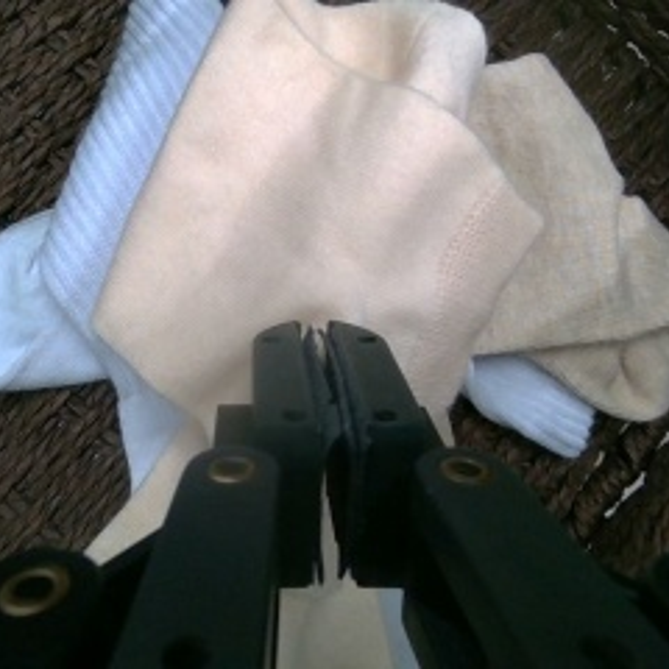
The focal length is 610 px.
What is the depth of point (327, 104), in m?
0.13
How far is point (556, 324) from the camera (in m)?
0.17
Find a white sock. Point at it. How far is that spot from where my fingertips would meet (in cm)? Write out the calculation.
Where the fingertips would meet: pixel (308, 375), depth: about 11.4 cm
White sock: pixel (519, 397), depth: about 17.3 cm
Ahead = object depth - fingertip depth = 17.3 - 11.4 = 5.9 cm
Right of the fingertips: about 6.6 cm
Down from the fingertips: about 1.0 cm
Straight-line distance = sqrt(ahead^2 + right^2 + down^2) = sqrt(5.9^2 + 6.6^2 + 1.0^2) = 8.9 cm
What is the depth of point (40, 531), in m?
0.16
